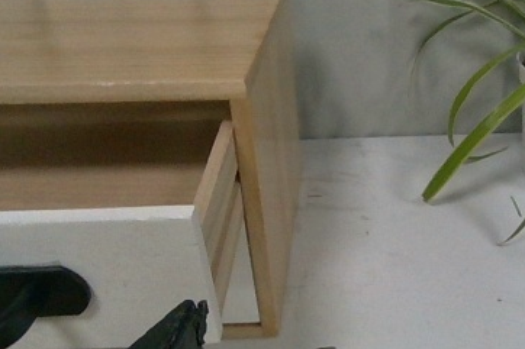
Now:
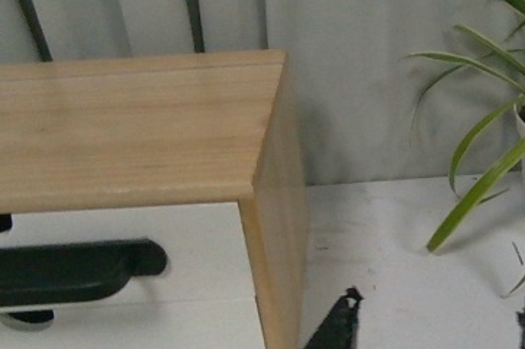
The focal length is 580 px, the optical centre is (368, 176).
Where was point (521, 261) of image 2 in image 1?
[519, 213]
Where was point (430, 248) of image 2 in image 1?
[425, 197]
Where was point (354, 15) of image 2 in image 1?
out of view
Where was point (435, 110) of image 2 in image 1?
[435, 62]
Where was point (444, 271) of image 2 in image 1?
[440, 220]
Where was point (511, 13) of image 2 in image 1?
out of view
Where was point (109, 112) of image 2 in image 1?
[97, 25]
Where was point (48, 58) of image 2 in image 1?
out of view
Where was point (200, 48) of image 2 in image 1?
out of view
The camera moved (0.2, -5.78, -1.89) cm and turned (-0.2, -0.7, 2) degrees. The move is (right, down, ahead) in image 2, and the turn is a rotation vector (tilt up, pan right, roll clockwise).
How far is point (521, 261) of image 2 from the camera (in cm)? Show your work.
Match in image 1: (519, 213)
Lens distortion: small
Without the rotation = (519, 213) rotated by (0.2, 0.7, -2) degrees = (528, 206)
Parallax in y = 206 - 261 = -55 px
Pixels from centre = 206 - 176 = 30 px
Depth = (focal length × move down - pixels from centre × move ahead) / parallax = (580 × (-5.78) - 30 × (-1.89)) / (-55) = (-3352.4 - (-56.7)) / (-55) = -3295.7 / (-55) = 59.9 cm
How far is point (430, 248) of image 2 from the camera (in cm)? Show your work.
Match in image 1: (425, 197)
Lens distortion: small
Without the rotation = (425, 197) rotated by (0.2, 0.7, -2) degrees = (433, 193)
Parallax in y = 193 - 248 = -55 px
Pixels from centre = 193 - 176 = 17 px
Depth = (focal length × move down - pixels from centre × move ahead) / parallax = (580 × (-5.78) - 17 × (-1.89)) / (-55) = (-3352.4 - (-32.13)) / (-55) = -3320.27 / (-55) = 60.4 cm
